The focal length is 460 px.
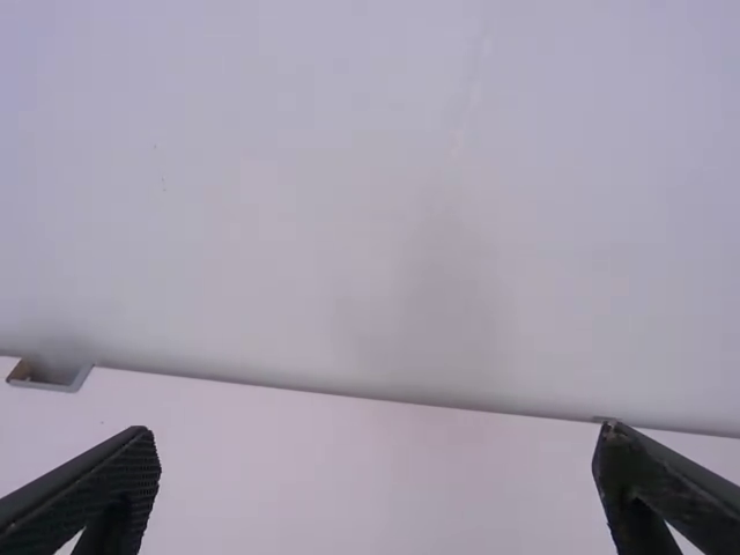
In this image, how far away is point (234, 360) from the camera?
454 millimetres

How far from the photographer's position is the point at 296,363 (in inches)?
17.93

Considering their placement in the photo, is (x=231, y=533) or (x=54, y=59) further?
(x=231, y=533)

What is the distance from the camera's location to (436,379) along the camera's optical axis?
0.465 m

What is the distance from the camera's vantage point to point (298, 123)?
0.998 feet

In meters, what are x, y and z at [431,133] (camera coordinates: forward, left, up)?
(0.306, -0.041, 0.101)

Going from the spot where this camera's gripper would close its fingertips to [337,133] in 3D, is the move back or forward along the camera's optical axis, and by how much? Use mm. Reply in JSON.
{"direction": "forward", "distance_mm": 213}

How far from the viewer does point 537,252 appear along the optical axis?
364mm

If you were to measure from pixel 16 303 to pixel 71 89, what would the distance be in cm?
23.1

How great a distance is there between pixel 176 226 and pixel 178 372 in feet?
0.599

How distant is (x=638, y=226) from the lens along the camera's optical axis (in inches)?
13.65

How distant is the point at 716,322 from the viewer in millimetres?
406

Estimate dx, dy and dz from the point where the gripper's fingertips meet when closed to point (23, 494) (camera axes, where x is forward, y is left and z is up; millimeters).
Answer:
(-30, 51, 4)

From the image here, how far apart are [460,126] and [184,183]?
0.203 meters

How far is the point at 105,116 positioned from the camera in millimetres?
305

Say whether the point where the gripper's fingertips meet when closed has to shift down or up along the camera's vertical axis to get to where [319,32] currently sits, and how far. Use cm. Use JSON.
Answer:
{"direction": "up", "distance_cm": 18.5}

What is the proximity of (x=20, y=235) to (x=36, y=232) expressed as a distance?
0.60 inches

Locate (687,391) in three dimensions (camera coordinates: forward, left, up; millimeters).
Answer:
(467, -328, -113)

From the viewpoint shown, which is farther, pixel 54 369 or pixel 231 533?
pixel 54 369

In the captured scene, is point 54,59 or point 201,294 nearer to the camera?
point 54,59

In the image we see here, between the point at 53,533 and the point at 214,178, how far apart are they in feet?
0.973

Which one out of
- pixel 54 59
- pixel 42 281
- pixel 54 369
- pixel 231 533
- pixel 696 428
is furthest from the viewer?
pixel 696 428

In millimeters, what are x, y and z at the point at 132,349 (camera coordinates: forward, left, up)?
(450, 239, -67)

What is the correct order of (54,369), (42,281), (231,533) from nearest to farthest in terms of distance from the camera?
(231,533), (42,281), (54,369)

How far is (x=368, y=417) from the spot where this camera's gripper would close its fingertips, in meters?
0.364

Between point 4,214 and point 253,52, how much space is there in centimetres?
24.9

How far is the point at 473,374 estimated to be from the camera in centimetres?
45.8
